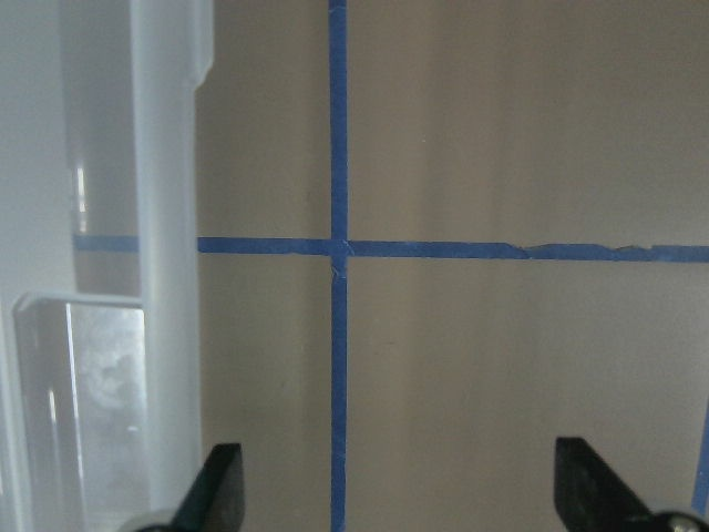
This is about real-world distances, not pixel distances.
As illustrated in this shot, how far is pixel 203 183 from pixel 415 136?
0.132 m

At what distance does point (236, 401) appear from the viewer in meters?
0.344

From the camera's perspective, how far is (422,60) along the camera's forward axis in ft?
0.963

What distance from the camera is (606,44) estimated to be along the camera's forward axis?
286 millimetres

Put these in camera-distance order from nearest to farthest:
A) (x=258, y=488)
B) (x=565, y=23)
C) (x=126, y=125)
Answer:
(x=565, y=23)
(x=126, y=125)
(x=258, y=488)

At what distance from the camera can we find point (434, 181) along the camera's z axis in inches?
12.08

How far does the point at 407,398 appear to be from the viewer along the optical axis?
336mm

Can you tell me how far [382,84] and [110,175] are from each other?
0.575ft

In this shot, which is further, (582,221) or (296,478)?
(296,478)

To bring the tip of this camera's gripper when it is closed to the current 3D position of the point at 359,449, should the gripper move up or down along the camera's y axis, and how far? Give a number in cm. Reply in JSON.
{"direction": "down", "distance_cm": 6.5}

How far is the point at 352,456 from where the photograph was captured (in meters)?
0.347

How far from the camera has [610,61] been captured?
288mm

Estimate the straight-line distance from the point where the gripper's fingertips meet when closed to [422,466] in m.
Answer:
0.203

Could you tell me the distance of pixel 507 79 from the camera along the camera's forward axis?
29.3cm

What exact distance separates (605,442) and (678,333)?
0.084 metres

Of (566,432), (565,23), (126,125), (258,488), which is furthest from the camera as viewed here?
(258,488)

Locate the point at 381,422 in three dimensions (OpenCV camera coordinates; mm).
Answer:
(16, 104, 341)

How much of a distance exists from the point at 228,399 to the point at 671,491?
30.0 centimetres

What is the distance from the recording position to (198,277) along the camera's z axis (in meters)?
0.328

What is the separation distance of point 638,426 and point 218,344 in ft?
0.907

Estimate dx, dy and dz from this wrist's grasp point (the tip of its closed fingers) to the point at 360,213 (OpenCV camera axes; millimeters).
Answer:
(-9, -90, 153)

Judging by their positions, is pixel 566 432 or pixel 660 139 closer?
pixel 660 139

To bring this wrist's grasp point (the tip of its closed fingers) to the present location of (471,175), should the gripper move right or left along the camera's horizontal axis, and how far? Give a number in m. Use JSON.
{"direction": "right", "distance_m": 0.056}

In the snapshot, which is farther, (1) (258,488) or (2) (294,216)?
(1) (258,488)

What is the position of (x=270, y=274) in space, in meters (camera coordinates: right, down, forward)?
(-0.054, 0.005, 0.324)

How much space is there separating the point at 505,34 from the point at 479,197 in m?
0.091

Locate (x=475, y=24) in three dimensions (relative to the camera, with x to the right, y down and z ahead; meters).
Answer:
(0.067, -0.135, 0.288)
